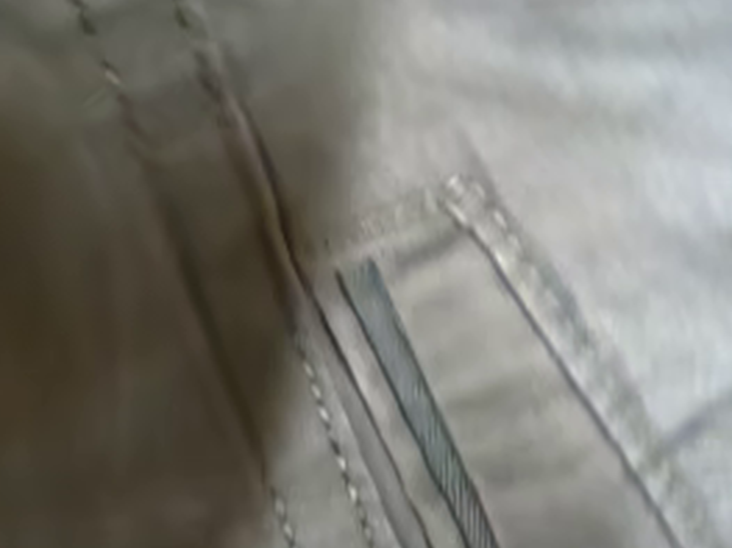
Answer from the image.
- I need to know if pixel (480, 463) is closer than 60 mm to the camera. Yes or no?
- no
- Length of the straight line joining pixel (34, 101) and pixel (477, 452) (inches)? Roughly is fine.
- 2 in
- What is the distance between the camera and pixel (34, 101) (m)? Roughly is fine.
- 0.09 m
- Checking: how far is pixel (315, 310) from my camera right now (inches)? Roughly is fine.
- 4 in
